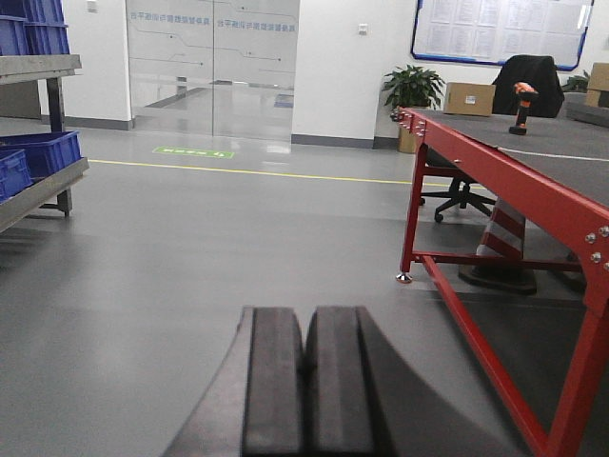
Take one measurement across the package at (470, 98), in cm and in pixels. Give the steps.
Physical size ~ 23.2 cm
Opposite edges: (444, 97), (492, 100)
Size in pixels = sqrt((492 - 444)**2 + (100 - 97)**2) = 48 px
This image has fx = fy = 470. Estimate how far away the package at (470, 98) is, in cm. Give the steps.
Depth = focal length * physical size / size in pixels = 470 * 23.2 / 48 = 227.2 cm
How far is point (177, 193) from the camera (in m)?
3.25
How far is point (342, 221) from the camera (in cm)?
295.1
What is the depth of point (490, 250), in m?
2.29
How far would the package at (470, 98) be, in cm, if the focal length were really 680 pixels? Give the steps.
Depth = focal length * physical size / size in pixels = 680 * 23.2 / 48 = 328.7 cm
